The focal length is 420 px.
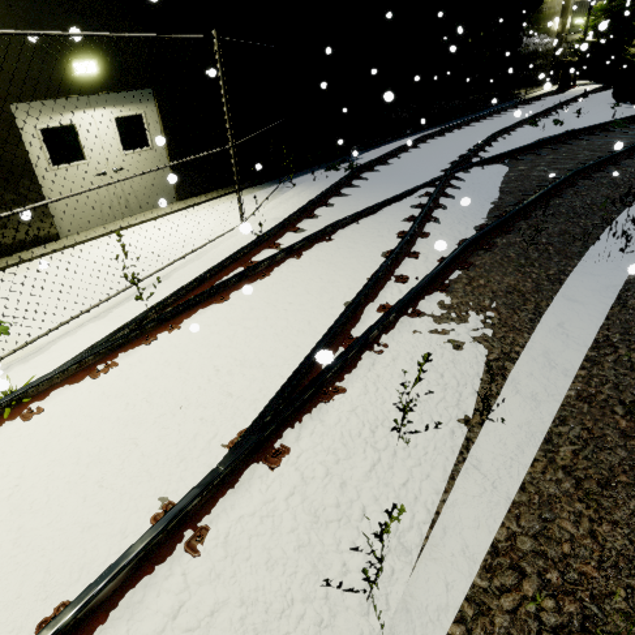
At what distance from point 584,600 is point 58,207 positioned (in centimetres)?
956

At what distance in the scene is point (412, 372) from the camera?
12.0 feet

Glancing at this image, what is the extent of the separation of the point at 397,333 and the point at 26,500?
3.29 metres

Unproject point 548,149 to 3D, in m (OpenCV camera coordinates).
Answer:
(5.99, -4.41, 11.75)

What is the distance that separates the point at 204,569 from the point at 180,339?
2523 millimetres

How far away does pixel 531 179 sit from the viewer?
9.18m

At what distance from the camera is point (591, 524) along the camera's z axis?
2.50 meters

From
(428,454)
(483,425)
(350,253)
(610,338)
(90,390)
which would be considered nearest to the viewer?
(428,454)

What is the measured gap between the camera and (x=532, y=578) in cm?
226

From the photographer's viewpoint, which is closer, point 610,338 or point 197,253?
point 610,338

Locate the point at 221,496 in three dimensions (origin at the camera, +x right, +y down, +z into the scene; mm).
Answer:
(-618, 1128, 2555)

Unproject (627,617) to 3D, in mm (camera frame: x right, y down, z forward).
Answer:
(1429, 1399, 2053)

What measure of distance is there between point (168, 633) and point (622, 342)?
430cm

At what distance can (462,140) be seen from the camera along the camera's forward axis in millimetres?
13951

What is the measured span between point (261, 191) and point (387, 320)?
7879 mm

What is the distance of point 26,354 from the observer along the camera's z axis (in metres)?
4.41

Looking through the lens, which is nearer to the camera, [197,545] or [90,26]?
[197,545]

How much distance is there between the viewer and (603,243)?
6304 millimetres

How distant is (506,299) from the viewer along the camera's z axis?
15.9 ft

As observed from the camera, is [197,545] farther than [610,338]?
No

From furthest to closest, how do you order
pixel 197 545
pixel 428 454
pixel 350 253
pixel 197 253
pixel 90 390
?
pixel 197 253 > pixel 350 253 > pixel 90 390 > pixel 428 454 > pixel 197 545

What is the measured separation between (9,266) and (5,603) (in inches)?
272

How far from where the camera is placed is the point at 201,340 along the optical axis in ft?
13.9
